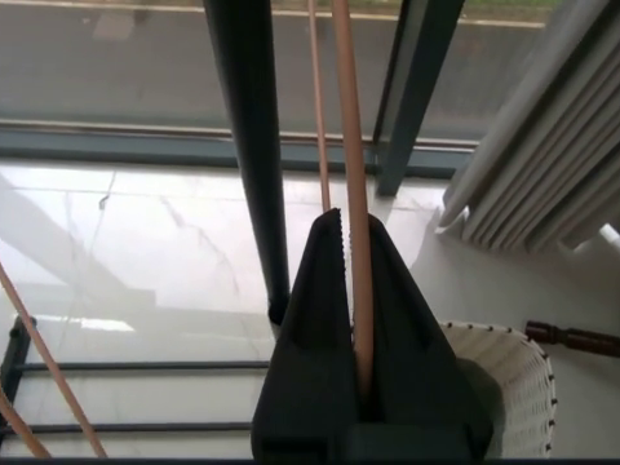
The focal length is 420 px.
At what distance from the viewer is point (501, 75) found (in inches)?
40.90

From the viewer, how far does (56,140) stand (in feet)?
4.331

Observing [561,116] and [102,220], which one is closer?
[561,116]

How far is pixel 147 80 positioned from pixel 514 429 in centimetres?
118.9

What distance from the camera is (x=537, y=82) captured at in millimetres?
774

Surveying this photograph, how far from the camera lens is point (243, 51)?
16.5 cm

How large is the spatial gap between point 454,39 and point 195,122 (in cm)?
77.3

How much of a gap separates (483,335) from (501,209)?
1.611 ft

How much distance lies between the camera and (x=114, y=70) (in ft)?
3.708

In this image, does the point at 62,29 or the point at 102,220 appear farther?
the point at 102,220

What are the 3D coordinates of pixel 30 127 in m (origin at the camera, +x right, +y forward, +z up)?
(-0.902, 1.335, 0.340)

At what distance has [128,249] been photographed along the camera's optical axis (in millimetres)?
1223

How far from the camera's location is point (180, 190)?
4.296 ft

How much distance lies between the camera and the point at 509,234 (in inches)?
45.60

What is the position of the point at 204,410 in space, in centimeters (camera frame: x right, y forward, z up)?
(-26.4, 104.6, -44.8)

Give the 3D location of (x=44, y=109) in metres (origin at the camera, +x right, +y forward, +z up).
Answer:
(-0.818, 1.277, 0.380)

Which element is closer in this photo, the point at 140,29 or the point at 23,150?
the point at 140,29

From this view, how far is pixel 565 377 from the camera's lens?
42.64 inches

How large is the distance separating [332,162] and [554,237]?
67.1cm

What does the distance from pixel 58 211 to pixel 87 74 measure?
421 mm

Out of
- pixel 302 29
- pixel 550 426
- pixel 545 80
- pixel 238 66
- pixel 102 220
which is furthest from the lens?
pixel 102 220

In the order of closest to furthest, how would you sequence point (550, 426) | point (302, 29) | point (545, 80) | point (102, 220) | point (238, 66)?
point (238, 66)
point (550, 426)
point (545, 80)
point (302, 29)
point (102, 220)

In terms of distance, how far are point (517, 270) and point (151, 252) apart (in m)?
1.064
